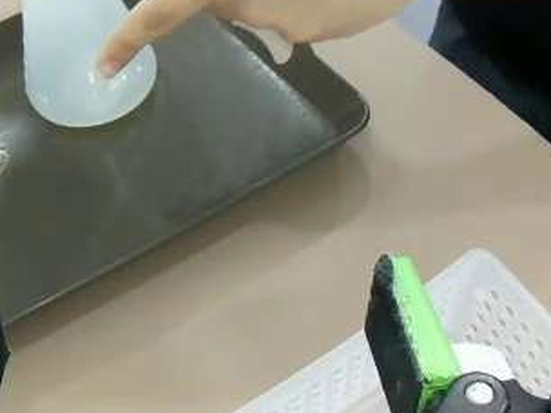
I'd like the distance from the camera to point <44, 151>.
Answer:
46.6 cm
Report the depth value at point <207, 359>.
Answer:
37.4 cm
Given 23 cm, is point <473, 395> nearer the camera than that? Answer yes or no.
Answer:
yes
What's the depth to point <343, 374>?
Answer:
30.9 cm
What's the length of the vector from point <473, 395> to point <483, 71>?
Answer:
60.6 cm
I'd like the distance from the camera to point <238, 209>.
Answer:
43.6 cm
